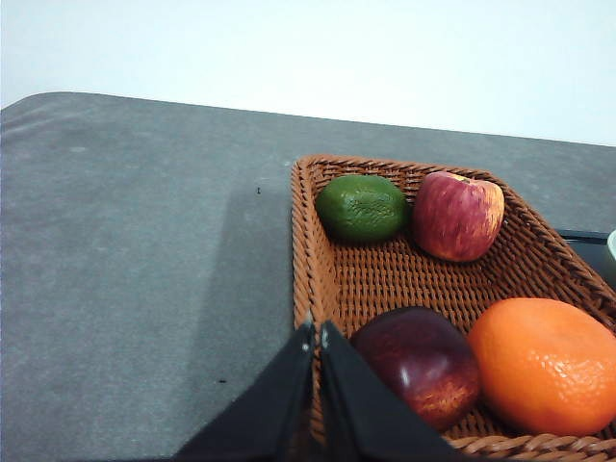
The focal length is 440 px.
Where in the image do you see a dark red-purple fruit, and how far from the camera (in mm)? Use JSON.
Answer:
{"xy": [421, 364], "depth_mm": 197}

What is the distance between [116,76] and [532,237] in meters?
0.622

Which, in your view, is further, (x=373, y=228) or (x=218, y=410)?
(x=373, y=228)

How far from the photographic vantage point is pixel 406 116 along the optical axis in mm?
732

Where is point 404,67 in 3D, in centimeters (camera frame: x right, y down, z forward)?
(13.2, -25.5, 68.8)

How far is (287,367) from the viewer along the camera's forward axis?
98 mm

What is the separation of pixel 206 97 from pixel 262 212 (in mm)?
349

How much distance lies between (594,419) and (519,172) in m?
0.465

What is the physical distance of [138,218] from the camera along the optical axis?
0.390 m

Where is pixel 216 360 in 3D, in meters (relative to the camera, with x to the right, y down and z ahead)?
(-0.063, 0.079, 0.267)

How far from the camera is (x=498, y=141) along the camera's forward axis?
0.730 metres

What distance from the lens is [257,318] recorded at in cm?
30.2

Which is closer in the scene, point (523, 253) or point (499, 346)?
point (499, 346)

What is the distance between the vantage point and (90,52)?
2.121 feet

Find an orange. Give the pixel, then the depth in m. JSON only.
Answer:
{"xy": [544, 366], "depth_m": 0.207}

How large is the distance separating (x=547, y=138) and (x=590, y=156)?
0.081m

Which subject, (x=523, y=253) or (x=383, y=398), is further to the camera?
(x=523, y=253)

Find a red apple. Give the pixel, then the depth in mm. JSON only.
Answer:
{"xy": [459, 217], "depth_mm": 335}

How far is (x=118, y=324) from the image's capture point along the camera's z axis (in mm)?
282

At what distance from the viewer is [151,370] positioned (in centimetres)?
25.5

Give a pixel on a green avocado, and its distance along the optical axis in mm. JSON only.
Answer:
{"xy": [363, 206], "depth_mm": 348}
